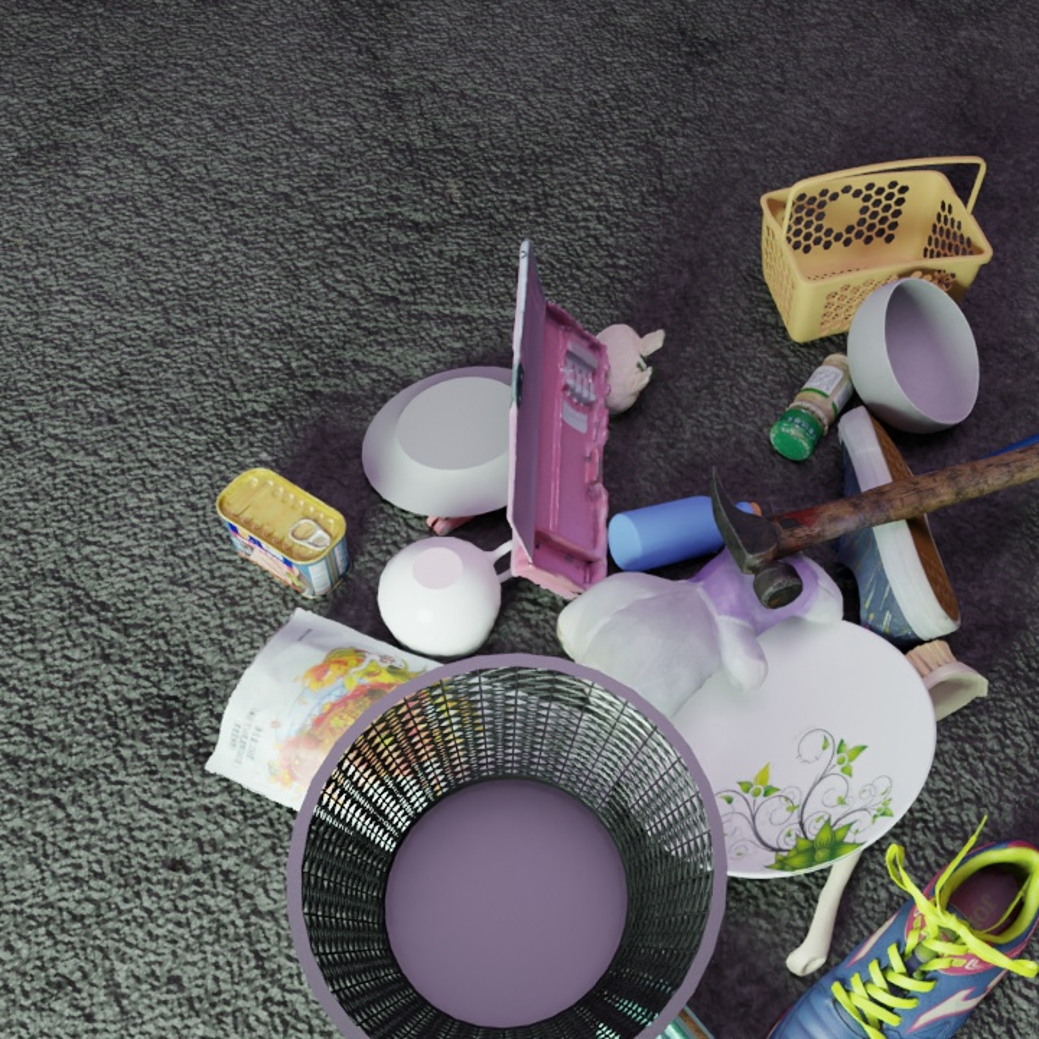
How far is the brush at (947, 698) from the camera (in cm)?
94.8
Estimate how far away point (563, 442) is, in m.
0.983
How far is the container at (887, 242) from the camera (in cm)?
118.7
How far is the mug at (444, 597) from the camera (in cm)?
99.6
